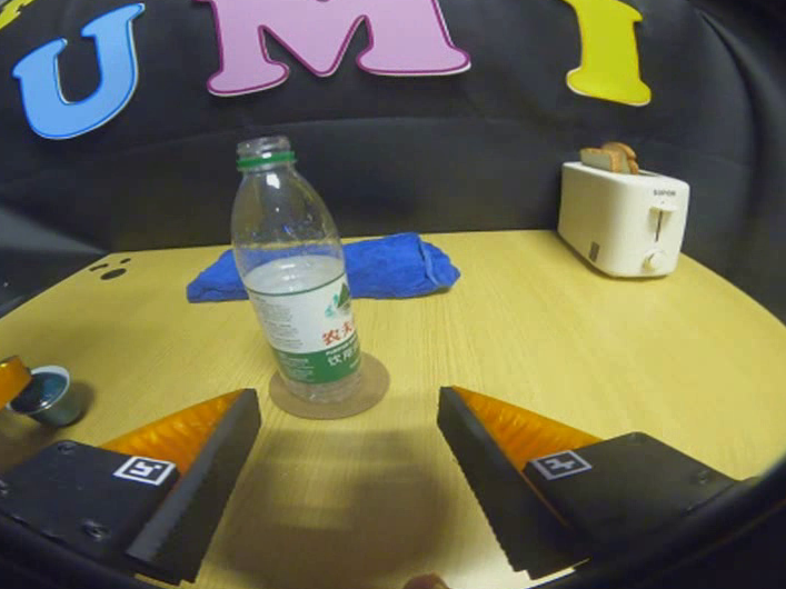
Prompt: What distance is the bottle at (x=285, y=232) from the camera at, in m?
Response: Approximately 0.193 meters.

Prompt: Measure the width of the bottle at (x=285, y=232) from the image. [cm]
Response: 6.3 centimeters wide.

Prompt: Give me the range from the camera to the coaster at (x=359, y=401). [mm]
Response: 257 millimeters or so.

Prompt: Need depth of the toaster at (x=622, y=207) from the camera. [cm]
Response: The depth is 32.1 centimeters.

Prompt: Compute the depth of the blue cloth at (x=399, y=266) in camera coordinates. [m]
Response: Maybe 0.447 meters.

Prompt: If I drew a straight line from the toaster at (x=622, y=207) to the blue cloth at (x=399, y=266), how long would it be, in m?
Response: Roughly 0.300 meters in a straight line.

